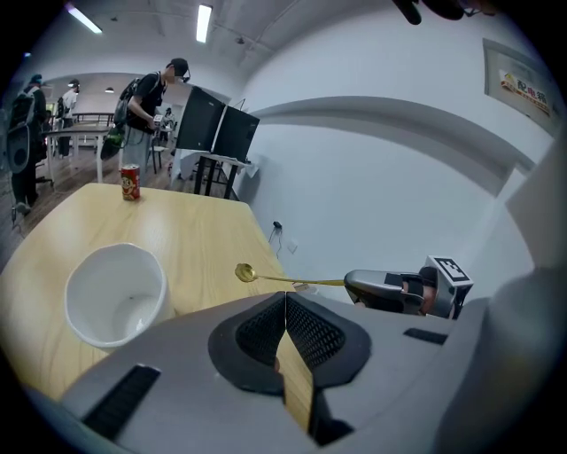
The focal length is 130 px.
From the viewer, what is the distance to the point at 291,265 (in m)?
1.07

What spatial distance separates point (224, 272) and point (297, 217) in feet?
2.89

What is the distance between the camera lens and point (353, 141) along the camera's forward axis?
0.71 m

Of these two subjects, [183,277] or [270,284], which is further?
[270,284]

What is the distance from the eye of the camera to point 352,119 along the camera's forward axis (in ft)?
2.31

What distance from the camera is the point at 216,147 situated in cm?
109.8

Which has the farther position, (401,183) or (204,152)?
(204,152)

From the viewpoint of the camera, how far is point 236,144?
117.6 cm

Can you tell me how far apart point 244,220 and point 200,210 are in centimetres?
13.1

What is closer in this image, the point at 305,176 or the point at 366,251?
the point at 366,251

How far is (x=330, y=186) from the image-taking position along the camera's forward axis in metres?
0.84

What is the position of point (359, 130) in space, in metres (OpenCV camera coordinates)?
(0.471, -0.598, 0.675)

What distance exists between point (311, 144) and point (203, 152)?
3.099ft

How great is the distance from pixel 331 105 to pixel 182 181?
2.51m

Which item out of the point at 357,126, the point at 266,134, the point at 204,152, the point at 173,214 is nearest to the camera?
the point at 173,214

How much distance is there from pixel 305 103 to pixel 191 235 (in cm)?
128.4

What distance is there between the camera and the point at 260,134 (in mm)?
1731

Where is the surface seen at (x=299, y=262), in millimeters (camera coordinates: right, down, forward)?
(113, 282, 1011)

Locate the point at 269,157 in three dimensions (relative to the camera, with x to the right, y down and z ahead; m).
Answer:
(-0.172, -0.804, 1.471)

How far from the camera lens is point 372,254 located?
2.032ft

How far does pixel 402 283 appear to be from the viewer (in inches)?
4.96

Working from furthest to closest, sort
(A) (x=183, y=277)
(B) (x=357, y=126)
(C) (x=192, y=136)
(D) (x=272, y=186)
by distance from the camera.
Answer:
(D) (x=272, y=186) → (C) (x=192, y=136) → (B) (x=357, y=126) → (A) (x=183, y=277)

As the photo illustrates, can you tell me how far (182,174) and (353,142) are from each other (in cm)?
198.6
